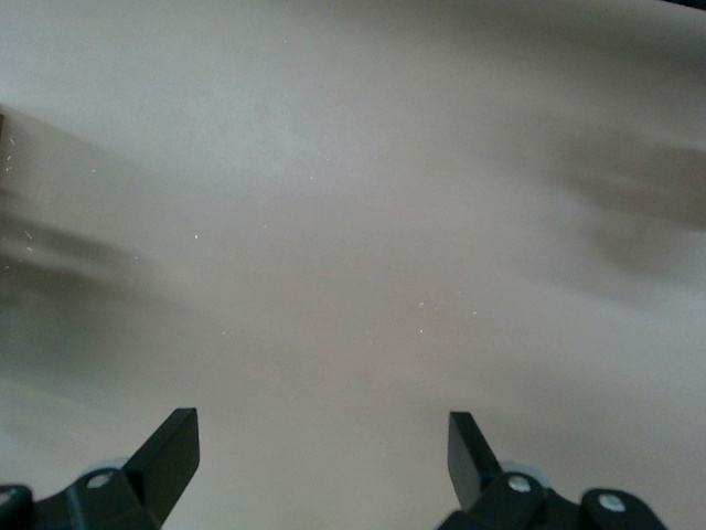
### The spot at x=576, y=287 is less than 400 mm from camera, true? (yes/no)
No

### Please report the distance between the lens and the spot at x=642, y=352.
563 mm

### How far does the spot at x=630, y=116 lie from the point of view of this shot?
540 mm

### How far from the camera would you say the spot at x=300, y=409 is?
633 mm

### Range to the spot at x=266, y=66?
594 mm

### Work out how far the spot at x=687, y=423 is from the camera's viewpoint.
564 mm

